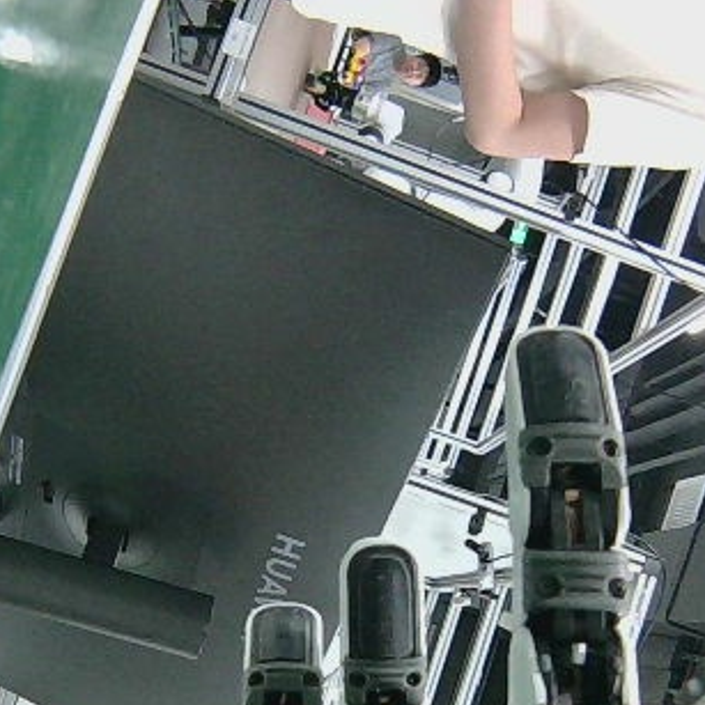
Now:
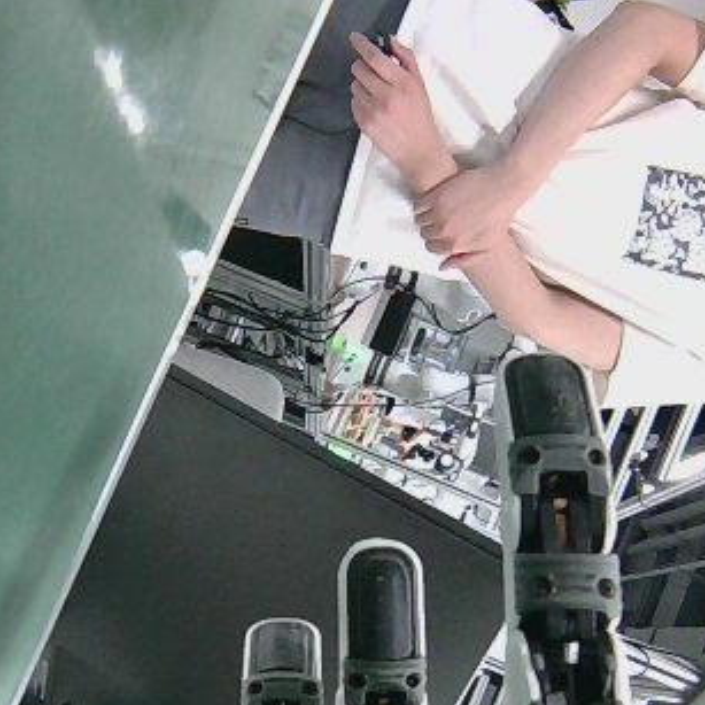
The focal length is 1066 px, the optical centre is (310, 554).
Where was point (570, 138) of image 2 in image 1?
out of view
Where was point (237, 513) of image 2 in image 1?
[216, 229]
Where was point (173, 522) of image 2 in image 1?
[151, 251]
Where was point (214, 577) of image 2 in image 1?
[194, 306]
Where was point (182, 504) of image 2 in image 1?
[160, 228]
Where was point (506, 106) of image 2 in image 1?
out of view
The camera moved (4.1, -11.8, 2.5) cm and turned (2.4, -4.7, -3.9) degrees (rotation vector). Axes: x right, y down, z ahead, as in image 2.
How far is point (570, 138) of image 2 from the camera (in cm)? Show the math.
Same point in image 1: out of view, so can't triangulate
Estimated depth ≈ 122.2 cm
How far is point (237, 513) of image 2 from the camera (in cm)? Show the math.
Same point in image 1: (216, 229)
Lens distortion: small
Corrected for the turn = (216, 229) rotated by (-2.4, 4.7, 3.9) degrees = (325, 276)
Parallax in y = 276 - 513 = -237 px
Pixels from centre = 276 - 554 = -278 px
Depth = (focal length × move down - pixels from centre × move ahead) / parallax = (1066 × (-11.8) - (-278) × 2.5) / (-237) = (-12578.8 - (-695)) / (-237) = -11883.8 / (-237) = 50.1 cm
